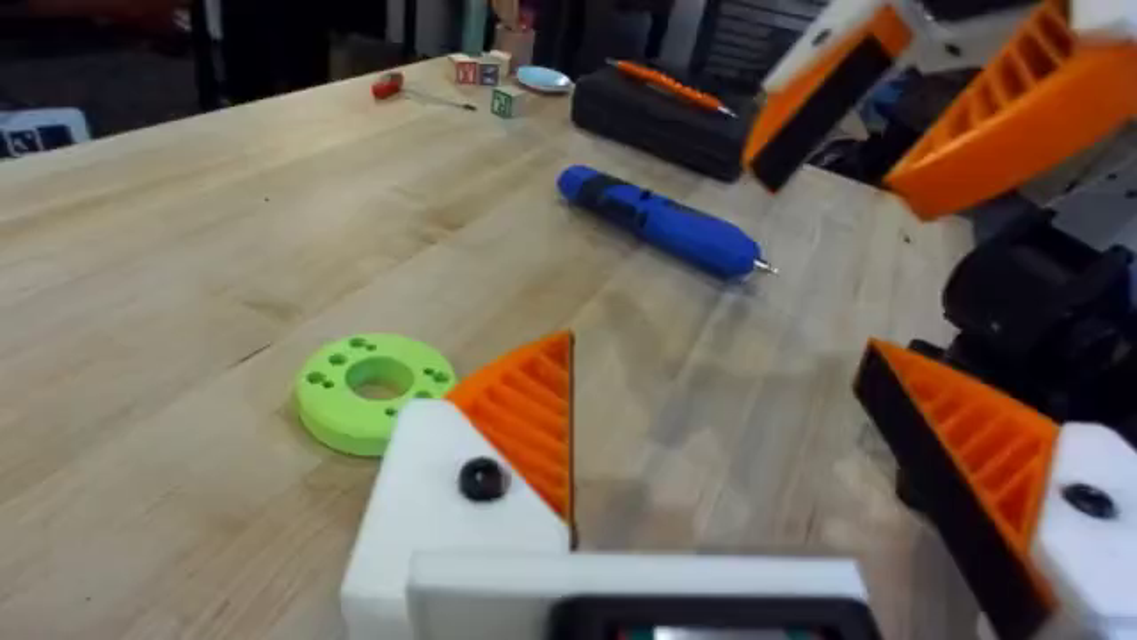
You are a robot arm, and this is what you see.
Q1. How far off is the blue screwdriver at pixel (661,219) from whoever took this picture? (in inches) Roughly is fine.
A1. 23

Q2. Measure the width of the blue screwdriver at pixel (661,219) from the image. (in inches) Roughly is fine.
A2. 2

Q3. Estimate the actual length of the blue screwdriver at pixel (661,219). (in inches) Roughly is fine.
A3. 9

